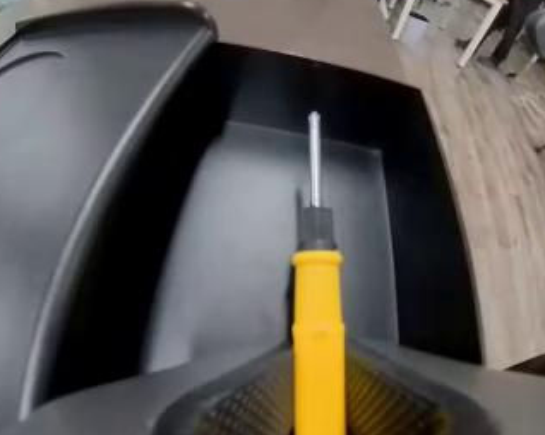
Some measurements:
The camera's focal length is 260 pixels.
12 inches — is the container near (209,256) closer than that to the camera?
yes
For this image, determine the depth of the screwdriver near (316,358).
about 3.9 inches
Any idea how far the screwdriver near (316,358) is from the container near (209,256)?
about 2.7 inches
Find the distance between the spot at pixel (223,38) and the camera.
about 9.0 inches
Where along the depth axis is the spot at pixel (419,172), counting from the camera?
about 4.6 inches
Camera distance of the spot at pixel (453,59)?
about 76.8 inches
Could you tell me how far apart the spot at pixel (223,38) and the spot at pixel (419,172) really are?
about 9.0 inches
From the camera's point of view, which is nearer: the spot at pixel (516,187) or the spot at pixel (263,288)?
the spot at pixel (263,288)
